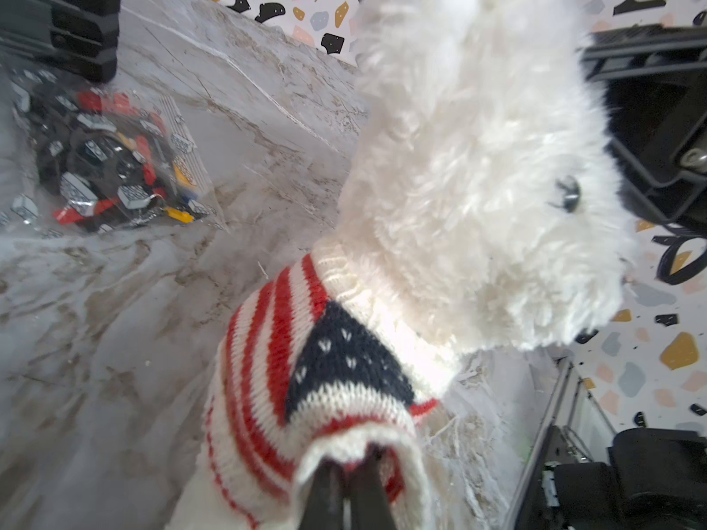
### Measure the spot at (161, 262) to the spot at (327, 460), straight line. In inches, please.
7.7 inches

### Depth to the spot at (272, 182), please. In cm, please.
32.6 centimeters

